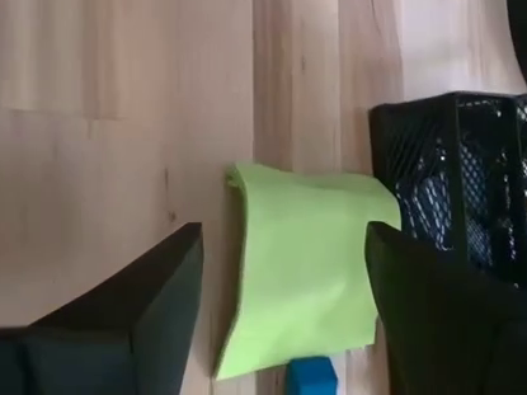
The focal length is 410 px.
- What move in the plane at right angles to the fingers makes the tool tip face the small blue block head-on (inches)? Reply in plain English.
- Just 0.5 inches to the right and 2.6 inches down.
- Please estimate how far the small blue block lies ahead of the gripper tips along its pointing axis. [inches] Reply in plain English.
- 0.8 inches or so.
